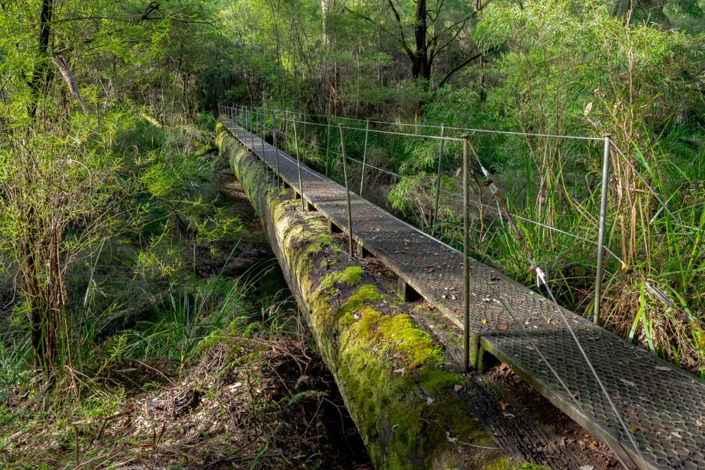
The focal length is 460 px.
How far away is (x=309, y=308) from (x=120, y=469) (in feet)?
4.47

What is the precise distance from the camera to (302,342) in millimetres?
3006

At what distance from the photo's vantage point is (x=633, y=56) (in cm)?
268

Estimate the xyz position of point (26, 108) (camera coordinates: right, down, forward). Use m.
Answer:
(-1.95, -0.75, 2.73)

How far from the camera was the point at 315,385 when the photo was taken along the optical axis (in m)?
2.67

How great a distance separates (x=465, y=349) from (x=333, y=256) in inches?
60.1

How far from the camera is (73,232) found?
18.7 ft

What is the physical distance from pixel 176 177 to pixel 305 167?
2090 mm

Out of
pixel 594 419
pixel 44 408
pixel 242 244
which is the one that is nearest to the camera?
pixel 594 419

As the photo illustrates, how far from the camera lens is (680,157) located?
13.3 ft

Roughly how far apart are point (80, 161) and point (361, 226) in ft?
6.19

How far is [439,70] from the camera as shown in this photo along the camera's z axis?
15.5m

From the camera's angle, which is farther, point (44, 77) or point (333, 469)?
point (44, 77)

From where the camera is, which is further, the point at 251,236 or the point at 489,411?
the point at 251,236

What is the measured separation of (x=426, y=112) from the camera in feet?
34.7

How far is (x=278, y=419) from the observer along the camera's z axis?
2.25 meters

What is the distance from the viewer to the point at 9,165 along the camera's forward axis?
2604 mm

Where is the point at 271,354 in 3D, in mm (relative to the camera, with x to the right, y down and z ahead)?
(-501, 737, 2812)

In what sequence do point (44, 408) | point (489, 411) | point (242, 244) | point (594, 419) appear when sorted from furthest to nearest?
point (242, 244)
point (44, 408)
point (489, 411)
point (594, 419)

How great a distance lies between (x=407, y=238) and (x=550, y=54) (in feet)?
8.81

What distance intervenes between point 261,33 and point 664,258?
1366 cm

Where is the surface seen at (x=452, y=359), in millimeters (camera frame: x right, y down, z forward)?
(404, 504, 1843)

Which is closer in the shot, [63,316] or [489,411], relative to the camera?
[489,411]
